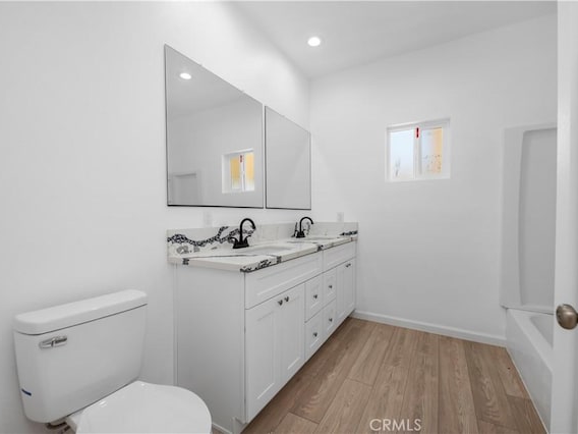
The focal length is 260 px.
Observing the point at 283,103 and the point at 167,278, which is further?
the point at 283,103

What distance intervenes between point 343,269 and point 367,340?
64 centimetres

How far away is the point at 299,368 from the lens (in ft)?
5.47

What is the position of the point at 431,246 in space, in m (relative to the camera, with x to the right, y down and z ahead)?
(1.34, 0.27, 2.35)

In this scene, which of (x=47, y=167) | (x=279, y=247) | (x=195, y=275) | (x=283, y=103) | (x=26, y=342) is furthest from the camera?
(x=283, y=103)

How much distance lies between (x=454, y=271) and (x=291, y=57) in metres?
2.57

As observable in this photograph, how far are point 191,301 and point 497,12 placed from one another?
3005mm

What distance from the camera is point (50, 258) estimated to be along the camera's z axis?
1.05 meters

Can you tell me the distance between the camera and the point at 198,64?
5.46ft

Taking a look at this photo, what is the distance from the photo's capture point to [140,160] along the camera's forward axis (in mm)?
1365

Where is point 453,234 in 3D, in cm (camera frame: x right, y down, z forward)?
(148, 16, 227)

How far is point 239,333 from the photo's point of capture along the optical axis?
124 centimetres

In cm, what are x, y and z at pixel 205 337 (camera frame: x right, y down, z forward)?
(-44, 64, 137)

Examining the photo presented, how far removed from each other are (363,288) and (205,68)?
7.86 feet

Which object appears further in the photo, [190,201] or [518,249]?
[518,249]

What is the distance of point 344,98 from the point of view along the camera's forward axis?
108 inches

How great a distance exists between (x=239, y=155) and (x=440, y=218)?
1869mm

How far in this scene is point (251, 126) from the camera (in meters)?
2.14

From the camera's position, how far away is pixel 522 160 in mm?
1995

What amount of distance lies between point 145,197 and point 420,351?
2.27 meters

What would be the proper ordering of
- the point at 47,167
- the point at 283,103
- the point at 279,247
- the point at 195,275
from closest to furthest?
the point at 47,167 → the point at 195,275 → the point at 279,247 → the point at 283,103

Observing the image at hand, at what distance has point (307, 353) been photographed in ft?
5.74
